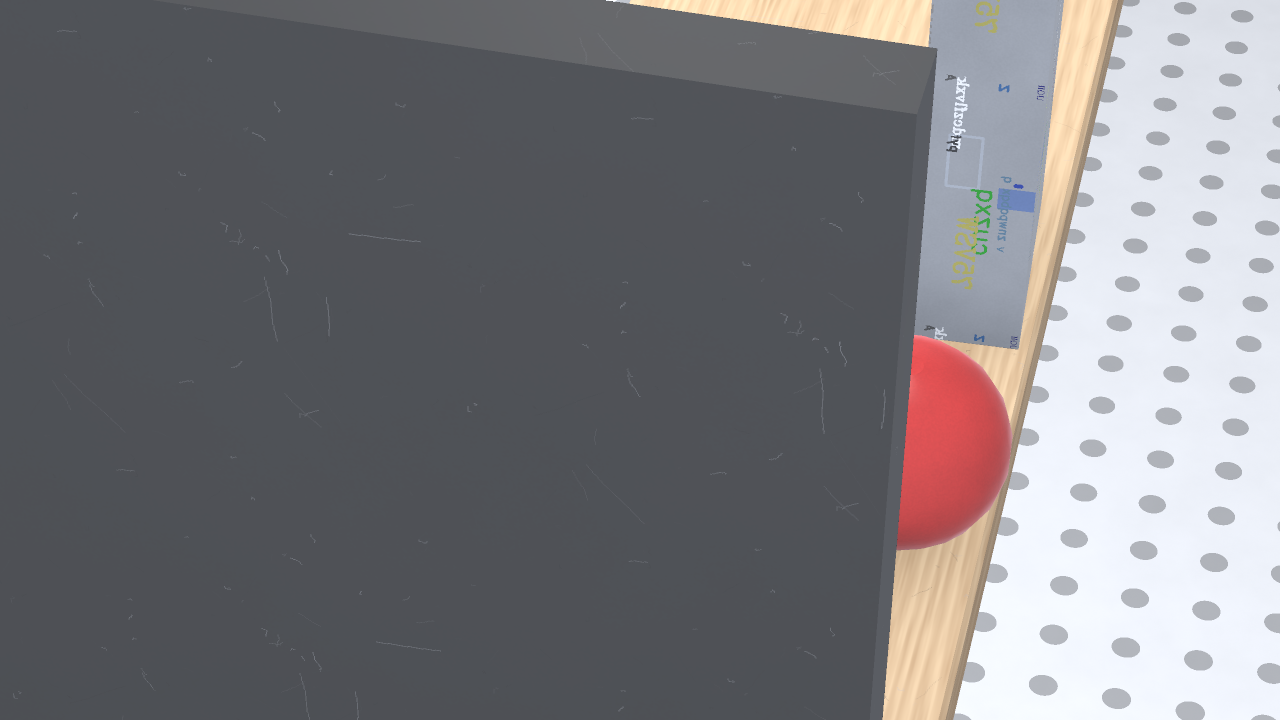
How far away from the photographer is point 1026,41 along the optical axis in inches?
40.72

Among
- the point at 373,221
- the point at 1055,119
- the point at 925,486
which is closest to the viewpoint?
the point at 373,221

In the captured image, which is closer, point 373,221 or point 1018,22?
point 373,221

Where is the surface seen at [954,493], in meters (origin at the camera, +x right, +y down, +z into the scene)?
(0.100, 0.042, 1.002)

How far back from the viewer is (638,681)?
2.077 feet

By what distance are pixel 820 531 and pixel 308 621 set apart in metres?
0.116

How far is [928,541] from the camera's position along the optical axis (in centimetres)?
101.5

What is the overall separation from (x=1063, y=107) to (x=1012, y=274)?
0.509 ft

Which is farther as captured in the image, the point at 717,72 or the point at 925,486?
the point at 925,486

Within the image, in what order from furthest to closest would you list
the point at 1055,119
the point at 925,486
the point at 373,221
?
the point at 1055,119 → the point at 925,486 → the point at 373,221

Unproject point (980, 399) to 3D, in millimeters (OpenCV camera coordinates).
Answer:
(109, 13, 1008)

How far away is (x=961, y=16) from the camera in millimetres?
1033

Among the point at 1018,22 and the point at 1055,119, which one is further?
the point at 1055,119

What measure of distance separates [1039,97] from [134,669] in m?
0.473

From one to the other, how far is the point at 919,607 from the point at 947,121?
166 millimetres

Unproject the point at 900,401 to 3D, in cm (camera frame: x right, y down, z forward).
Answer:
(4.8, 0.8, 58.1)

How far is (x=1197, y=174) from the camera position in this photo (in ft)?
8.469

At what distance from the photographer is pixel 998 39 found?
3.398 ft

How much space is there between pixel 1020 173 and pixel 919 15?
225 mm

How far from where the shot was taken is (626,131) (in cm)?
54.6

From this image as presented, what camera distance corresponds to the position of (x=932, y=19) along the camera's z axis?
1036 millimetres

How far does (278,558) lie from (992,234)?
49.8cm

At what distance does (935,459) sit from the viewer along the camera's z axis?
39.22 inches
